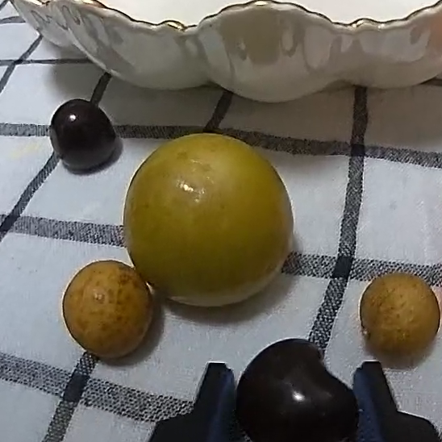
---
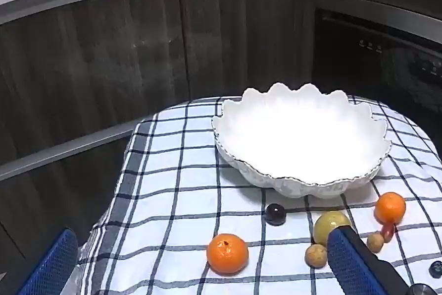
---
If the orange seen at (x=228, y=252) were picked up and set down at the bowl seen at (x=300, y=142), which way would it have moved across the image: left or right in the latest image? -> right
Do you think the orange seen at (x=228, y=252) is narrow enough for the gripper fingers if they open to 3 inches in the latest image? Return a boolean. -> true
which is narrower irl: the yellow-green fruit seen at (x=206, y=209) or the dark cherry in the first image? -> dark cherry
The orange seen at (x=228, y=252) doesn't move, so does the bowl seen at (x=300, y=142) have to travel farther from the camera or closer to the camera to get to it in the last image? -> closer
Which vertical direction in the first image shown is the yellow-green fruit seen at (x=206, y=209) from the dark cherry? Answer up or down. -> up
